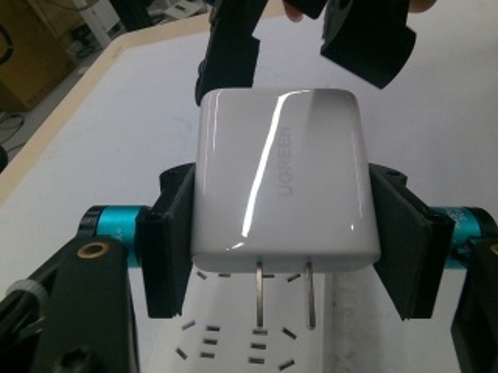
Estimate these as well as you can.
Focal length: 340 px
Considering only the vertical axis of the image, is the white charger down or up from the power strip?
(A) up
(B) down
-> A
For the white charger to reach the power strip, which depth direction relative to the camera is needed: farther or closer?
(A) closer
(B) farther
-> B
Can you confirm whether the white charger is narrower than 2.1 centimetres?
(A) No
(B) Yes
-> A
